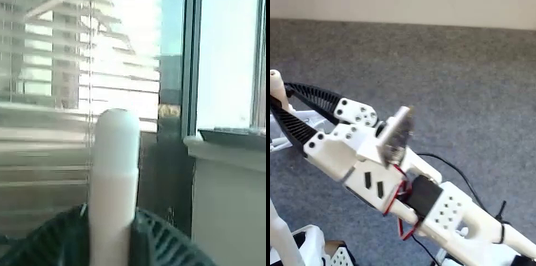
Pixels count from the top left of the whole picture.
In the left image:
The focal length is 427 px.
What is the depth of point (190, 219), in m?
0.779
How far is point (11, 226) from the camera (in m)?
0.659
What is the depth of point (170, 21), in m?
0.761
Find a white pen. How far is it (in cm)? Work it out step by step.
Location: (111, 192)
Edges: (90, 235), (129, 237)
Apparent size = √((129 - 90)² + (237 - 235)²) = 39 px
Physical size ≈ 1.1 cm
Depth = focal length × physical size / apparent size = 427 × 1.1 / 39 = 12.0 cm
